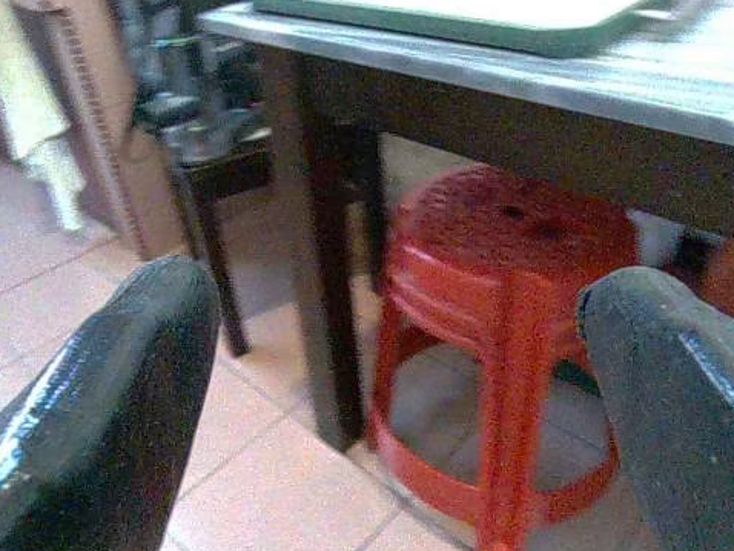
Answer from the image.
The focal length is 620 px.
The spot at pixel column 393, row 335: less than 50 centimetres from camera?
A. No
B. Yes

A

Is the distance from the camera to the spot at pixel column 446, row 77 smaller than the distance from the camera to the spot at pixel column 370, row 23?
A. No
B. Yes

B

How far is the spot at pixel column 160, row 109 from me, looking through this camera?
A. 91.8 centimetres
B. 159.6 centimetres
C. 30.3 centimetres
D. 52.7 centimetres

A

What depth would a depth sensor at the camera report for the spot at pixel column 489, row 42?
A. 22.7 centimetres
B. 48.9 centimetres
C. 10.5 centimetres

B

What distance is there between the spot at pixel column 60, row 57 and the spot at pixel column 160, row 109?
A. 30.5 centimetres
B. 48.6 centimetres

B

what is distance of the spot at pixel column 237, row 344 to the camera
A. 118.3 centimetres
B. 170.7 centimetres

A

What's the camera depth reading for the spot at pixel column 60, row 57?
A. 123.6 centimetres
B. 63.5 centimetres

A

